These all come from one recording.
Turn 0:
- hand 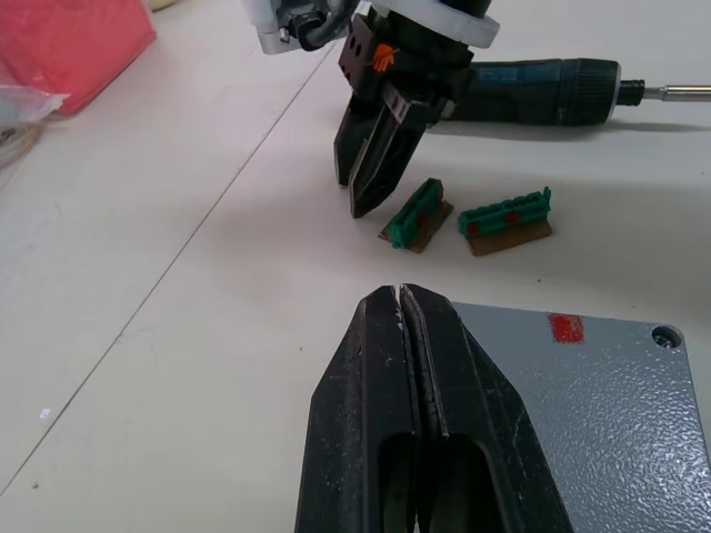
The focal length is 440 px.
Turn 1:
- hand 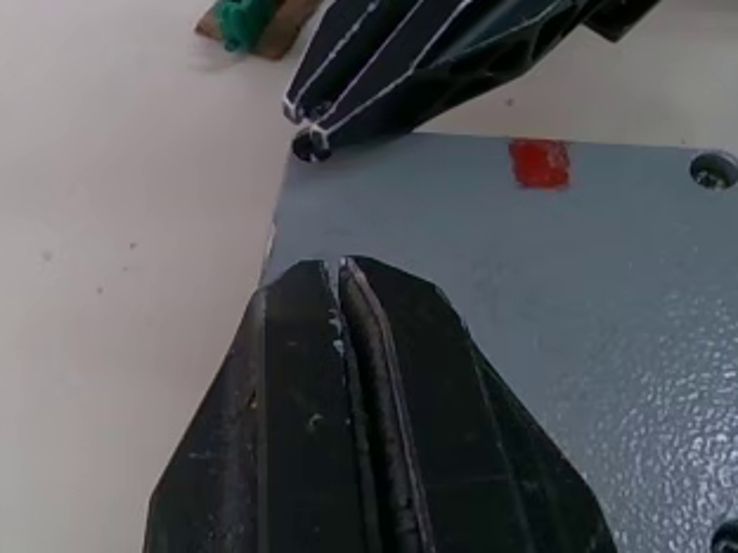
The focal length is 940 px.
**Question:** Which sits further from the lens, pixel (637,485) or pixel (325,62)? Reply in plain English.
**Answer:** Of pixel (325,62) and pixel (637,485), the more remote from the camera is pixel (325,62).

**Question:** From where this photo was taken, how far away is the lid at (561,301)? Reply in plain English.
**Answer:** The depth of the lid at (561,301) is 14.1 cm.

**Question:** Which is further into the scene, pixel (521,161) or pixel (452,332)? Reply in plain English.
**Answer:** Of the pair pixel (521,161) and pixel (452,332), the one farther out is pixel (521,161).

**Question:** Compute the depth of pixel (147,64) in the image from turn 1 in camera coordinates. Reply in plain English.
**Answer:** Pixel (147,64) in the image from turn 1 lies at roughly 25.4 cm from the camera.

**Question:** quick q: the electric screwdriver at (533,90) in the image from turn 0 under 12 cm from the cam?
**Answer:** no

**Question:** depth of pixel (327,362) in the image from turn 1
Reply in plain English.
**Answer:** The z-distance from the camera to pixel (327,362) in the image from turn 1 is 7.4 cm.

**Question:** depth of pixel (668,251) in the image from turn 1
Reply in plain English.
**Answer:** Pixel (668,251) in the image from turn 1 sits 15.2 cm from the camera.

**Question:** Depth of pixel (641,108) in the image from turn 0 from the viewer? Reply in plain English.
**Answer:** The camera is separated from pixel (641,108) in the image from turn 0 by 27.9 cm.

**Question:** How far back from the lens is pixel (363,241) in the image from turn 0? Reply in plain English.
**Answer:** From where the picture was taken, pixel (363,241) in the image from turn 0 is about 25.5 cm away.

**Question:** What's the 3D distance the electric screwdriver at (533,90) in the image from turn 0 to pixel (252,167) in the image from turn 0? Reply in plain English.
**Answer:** In the real scene, the electric screwdriver at (533,90) in the image from turn 0 and pixel (252,167) in the image from turn 0 are separated by 19.7 cm, point to point.

